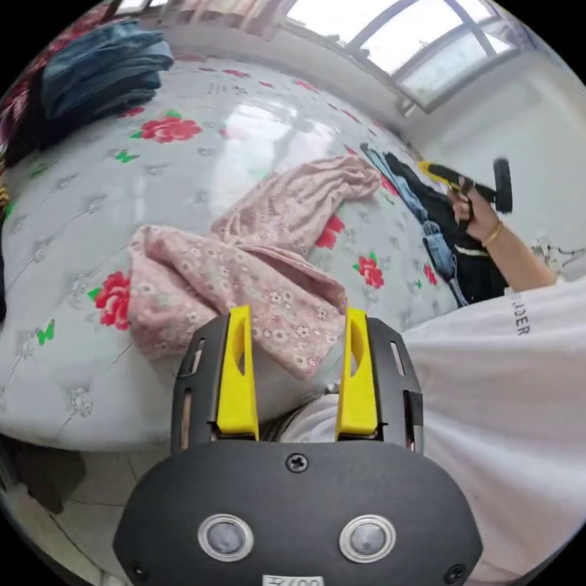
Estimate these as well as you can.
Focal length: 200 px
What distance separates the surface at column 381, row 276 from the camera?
about 0.415 meters

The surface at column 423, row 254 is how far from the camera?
about 0.583 meters

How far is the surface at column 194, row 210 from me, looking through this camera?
about 0.277 meters

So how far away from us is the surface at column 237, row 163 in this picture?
about 0.355 meters

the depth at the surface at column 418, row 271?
about 0.516 meters

